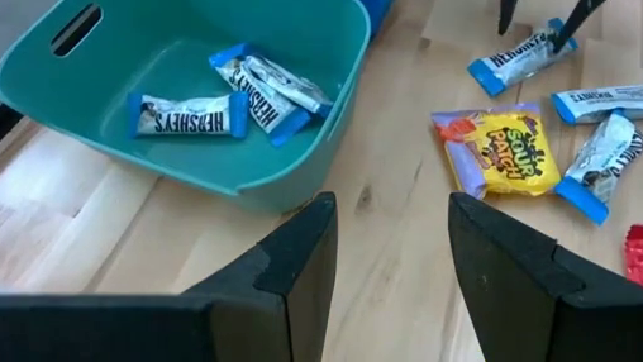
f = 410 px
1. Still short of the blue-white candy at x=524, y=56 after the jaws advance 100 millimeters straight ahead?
Yes.
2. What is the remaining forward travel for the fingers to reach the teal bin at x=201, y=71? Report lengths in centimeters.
23.1 centimeters.
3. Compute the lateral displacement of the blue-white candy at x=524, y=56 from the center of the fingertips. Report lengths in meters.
Right 0.119 meters.
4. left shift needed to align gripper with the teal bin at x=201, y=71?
Yes.
